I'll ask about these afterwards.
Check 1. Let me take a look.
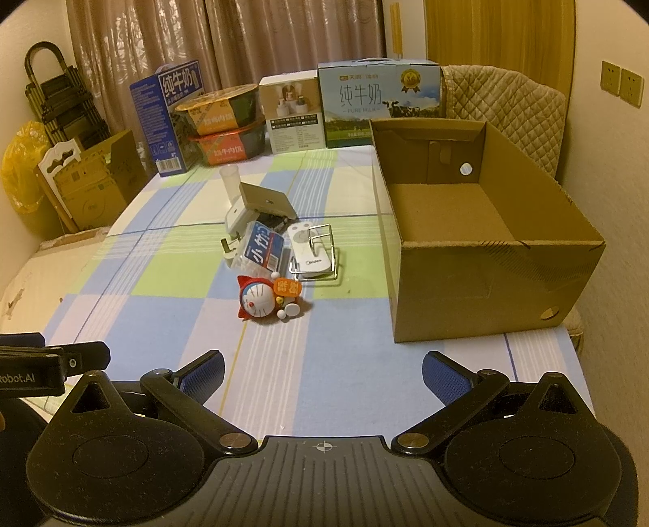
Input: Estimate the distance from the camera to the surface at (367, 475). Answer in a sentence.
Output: The surface at (367, 475) sits 1.9 inches from the camera.
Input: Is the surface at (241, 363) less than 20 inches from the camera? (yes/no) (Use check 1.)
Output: Yes.
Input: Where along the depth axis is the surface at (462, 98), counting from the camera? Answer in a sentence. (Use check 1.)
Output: The range from the camera to the surface at (462, 98) is 25.1 inches.
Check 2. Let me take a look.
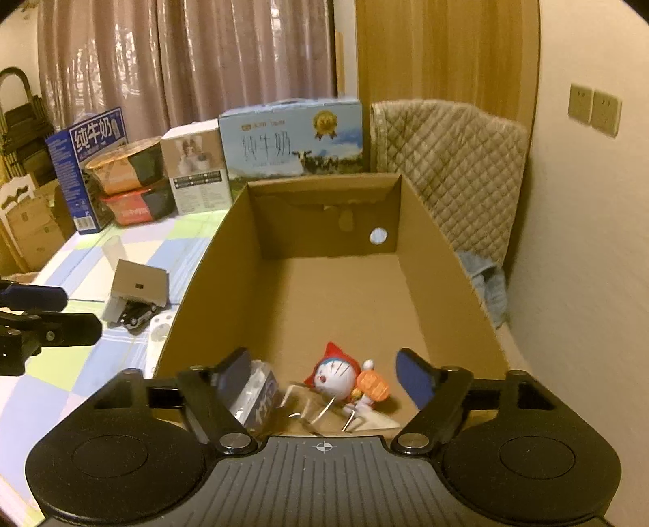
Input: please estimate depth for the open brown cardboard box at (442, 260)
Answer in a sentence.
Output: The open brown cardboard box at (442, 260) is at a depth of 10.2 inches.
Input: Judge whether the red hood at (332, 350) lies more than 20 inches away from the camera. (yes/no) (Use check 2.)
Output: No.
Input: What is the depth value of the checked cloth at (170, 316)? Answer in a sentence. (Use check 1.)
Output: The range from the camera to the checked cloth at (170, 316) is 14.6 inches.
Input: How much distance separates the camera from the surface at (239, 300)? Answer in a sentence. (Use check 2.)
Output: Relative to the camera, the surface at (239, 300) sits at a depth of 13.4 inches.
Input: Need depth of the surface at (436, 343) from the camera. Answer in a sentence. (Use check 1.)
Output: The depth at the surface at (436, 343) is 11.8 inches.
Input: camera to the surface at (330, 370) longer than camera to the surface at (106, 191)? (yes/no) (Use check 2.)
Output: No.
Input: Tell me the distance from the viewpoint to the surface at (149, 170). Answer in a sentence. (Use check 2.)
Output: The depth at the surface at (149, 170) is 21.2 inches.
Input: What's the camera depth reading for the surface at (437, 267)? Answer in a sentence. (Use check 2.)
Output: Along the camera's viewing axis, the surface at (437, 267) is 10.9 inches out.
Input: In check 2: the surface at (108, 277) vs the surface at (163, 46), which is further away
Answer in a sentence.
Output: Of the surface at (108, 277) and the surface at (163, 46), the one with the larger depth is the surface at (163, 46).
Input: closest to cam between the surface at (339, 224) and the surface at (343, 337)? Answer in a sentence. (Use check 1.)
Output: Depth-wise, of the surface at (339, 224) and the surface at (343, 337), the nearer is the surface at (343, 337).
